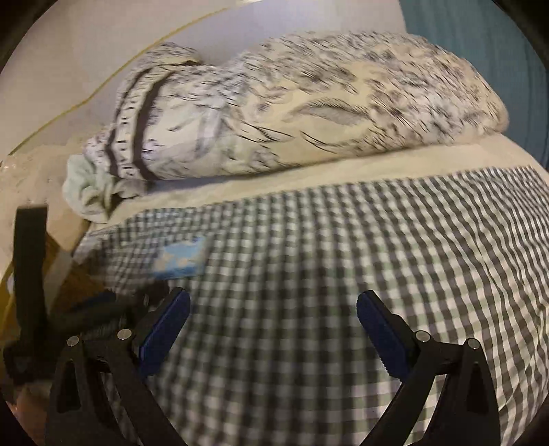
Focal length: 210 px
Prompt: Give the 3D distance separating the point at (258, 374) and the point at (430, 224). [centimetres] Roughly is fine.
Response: 24 cm

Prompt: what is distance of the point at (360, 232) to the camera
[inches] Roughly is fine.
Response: 9 in

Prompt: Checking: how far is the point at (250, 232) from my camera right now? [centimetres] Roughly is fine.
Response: 26 cm

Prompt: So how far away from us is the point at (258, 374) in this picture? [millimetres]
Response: 142 mm

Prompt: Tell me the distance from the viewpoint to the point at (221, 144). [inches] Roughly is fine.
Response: 12 in

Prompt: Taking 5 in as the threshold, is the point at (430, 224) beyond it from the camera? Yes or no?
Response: yes

